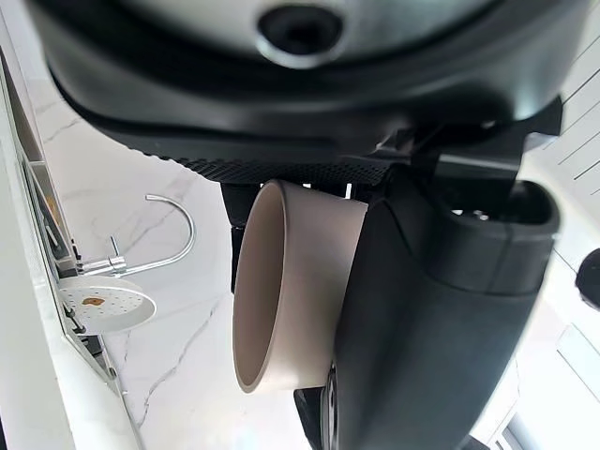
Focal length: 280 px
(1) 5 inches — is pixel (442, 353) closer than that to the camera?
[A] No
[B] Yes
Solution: B
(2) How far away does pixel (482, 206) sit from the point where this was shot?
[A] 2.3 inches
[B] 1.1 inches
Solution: A
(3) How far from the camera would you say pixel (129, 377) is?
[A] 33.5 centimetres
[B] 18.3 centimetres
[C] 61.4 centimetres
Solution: C
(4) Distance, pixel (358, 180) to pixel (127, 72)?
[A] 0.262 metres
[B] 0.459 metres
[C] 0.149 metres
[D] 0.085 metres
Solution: D
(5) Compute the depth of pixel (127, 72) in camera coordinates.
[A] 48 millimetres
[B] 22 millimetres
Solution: A
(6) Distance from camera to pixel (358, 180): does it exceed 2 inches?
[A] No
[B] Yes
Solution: B
